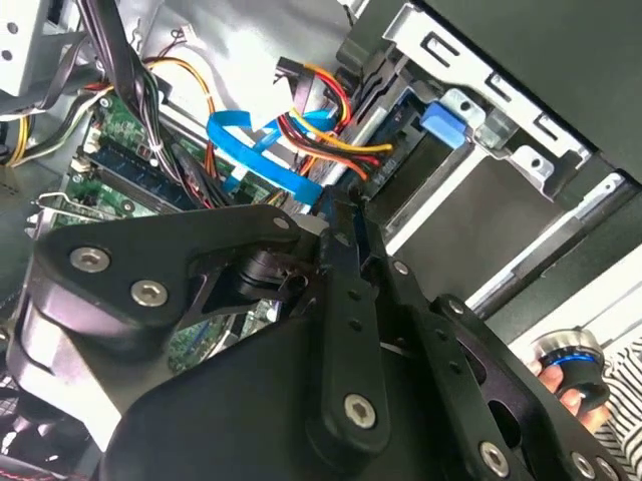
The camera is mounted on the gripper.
1. how far is it the disk at 441,122 to point 534,321
A rough figure will do. Write numbers in words.
Nine centimetres
2. Using depth, how far is point 574,26 from point 458,216? A rough figure will do. Write numbers in words.
Fifteen centimetres
3. From the camera's point of view, is point 534,321 or the disk at 441,122 farther away?
Point 534,321
